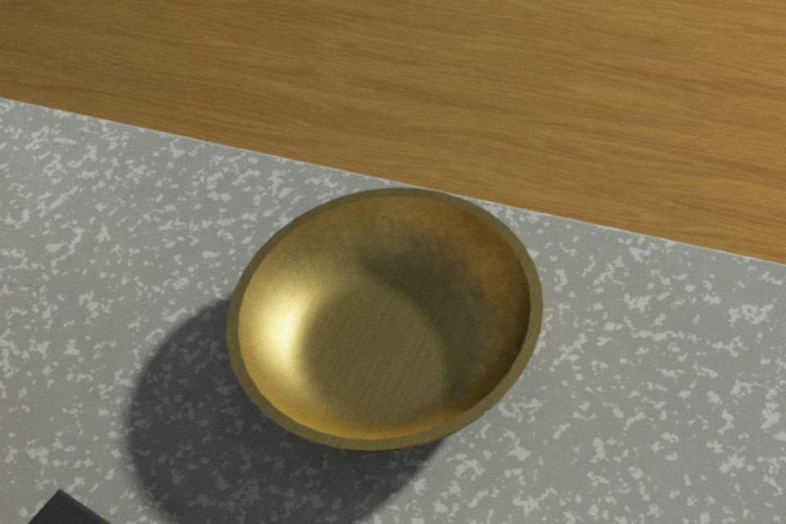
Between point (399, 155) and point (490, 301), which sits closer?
point (490, 301)

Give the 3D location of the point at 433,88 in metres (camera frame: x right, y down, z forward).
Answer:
(0.042, -0.179, 1.558)

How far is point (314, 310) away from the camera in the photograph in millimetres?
393

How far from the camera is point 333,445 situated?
35.1 cm

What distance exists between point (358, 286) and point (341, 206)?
22 millimetres

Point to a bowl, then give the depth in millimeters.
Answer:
(385, 319), 389 millimeters

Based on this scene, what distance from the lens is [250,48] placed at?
5.347 ft

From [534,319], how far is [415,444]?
0.143ft

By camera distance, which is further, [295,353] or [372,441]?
[295,353]

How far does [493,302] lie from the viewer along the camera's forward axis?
38.4cm

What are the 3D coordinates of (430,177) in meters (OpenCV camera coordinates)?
(0.037, -0.083, 1.487)

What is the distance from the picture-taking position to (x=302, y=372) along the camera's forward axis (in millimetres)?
382

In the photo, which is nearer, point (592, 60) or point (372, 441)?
point (372, 441)

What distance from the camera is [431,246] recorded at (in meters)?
0.396

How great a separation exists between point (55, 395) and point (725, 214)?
1.095m

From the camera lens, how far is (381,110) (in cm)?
155.0

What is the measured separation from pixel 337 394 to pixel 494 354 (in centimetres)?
4.0

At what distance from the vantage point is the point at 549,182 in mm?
1462
